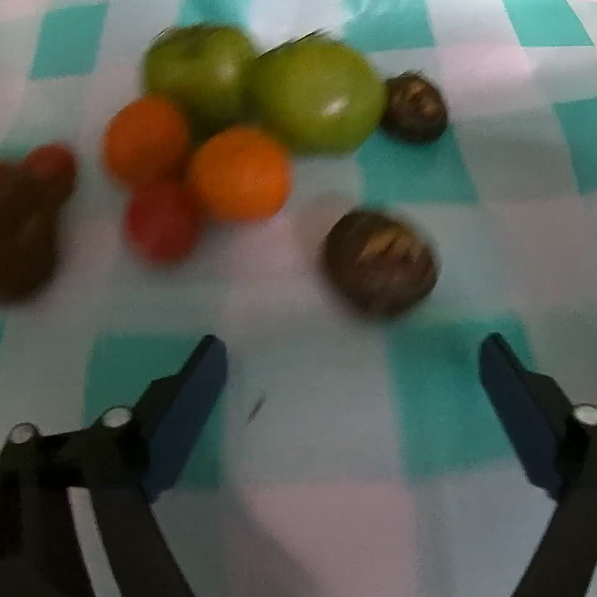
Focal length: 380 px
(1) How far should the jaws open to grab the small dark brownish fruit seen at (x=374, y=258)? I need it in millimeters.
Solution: 40 mm
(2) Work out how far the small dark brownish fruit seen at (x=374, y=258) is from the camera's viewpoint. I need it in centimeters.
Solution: 12.2 cm
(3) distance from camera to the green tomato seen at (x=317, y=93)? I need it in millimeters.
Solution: 141 mm
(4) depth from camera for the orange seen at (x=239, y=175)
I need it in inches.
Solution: 5.3 in
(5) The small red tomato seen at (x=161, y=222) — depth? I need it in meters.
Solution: 0.126 m
